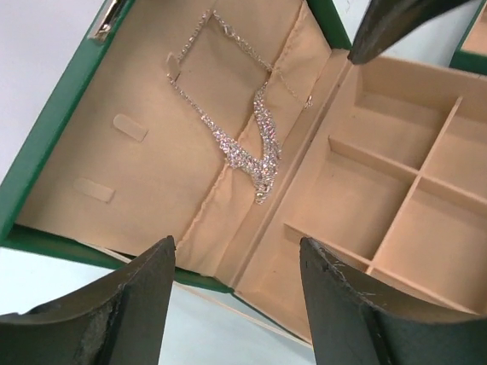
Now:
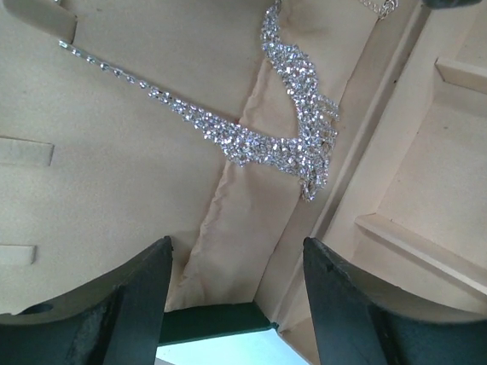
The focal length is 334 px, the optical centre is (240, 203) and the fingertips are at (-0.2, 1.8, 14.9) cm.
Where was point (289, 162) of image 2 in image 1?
[257, 172]
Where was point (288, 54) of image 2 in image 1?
[265, 114]
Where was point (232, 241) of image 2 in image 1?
[216, 218]
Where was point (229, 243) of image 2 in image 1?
[214, 219]
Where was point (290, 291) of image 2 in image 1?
[245, 261]
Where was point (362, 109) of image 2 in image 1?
[292, 154]
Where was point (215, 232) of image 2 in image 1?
[209, 209]
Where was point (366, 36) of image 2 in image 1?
[297, 116]
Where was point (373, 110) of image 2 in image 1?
[298, 155]
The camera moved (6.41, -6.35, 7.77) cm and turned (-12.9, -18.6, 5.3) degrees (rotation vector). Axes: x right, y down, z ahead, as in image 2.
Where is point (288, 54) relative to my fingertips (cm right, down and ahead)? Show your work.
In image 1: (265, 114)
Lens distortion: small
With the camera's turn undone = (265, 114) rotated by (12.9, 18.6, -5.3) degrees = (376, 7)
Parallax in x = 376 - 288 = 88 px
Pixels from centre = 376 - 240 = 136 px
Depth = (focal length * move right - pixels from centre * move ahead) / parallax = (334 * 6.41 - 136 * 7.77) / 88 = (2140.94 - 1056.72) / 88 = 1084.22 / 88 = 12.3 cm
Right of the camera = (x - centre x) * depth / focal length = (288 - 240) * 12.3 / 334 = 1.8 cm
Down from the camera = (y - centre y) * depth / focal length = (54 - 203) * 12.3 / 334 = -5.5 cm
Offset = (right, down, depth) - fingertips = (1.8, -5.5, 12.3) - (-0.2, 1.8, 14.9) = (2.0, -7.3, -2.6) cm
Between the fingers? no
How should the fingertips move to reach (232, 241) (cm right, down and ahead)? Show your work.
In image 1: (216, 218)
Lens distortion: small
With the camera's turn undone = (216, 218) rotated by (12.9, 18.6, -5.3) degrees = (325, 138)
Parallax in y = 138 - 241 = -103 px
Pixels from centre = 138 - 203 = -65 px
Depth = (focal length * move down - pixels from centre * move ahead) / parallax = (334 * (-6.35) - (-65) * 7.77) / (-103) = (-2120.9 - (-505.05)) / (-103) = -1615.85 / (-103) = 15.7 cm
Right of the camera = (x - centre x) * depth / focal length = (232 - 240) * 15.7 / 334 = -0.4 cm
Down from the camera = (y - centre y) * depth / focal length = (241 - 203) * 15.7 / 334 = 1.8 cm
Offset = (right, down, depth) - fingertips = (-0.4, 1.8, 15.7) - (-0.2, 1.8, 14.9) = (-0.2, 0.0, 0.8) cm
Between the fingers? yes
